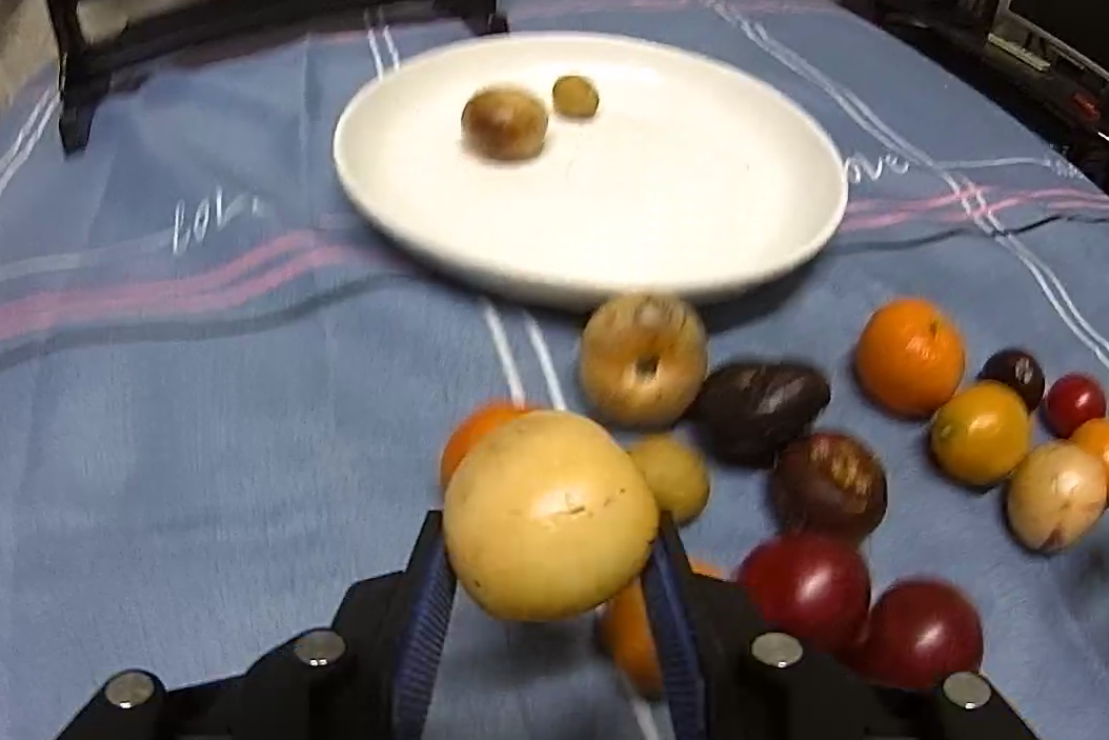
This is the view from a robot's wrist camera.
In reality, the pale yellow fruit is 3.5 centimetres wide.
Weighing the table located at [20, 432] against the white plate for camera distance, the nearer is the table.
